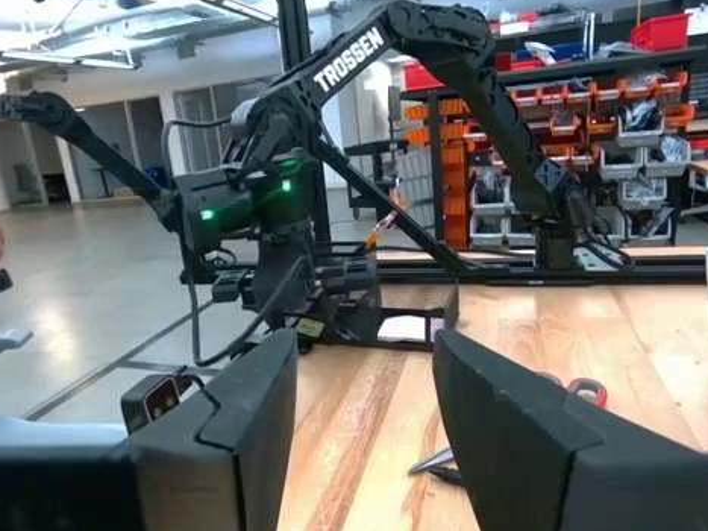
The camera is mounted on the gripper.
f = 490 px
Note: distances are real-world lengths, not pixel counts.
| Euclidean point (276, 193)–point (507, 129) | 12 inches. |
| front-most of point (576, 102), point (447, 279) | Point (447, 279). |
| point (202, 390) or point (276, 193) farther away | Point (276, 193). |
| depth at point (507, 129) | 24 inches. |
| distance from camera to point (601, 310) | 25 inches. |
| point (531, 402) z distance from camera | 3 inches. |
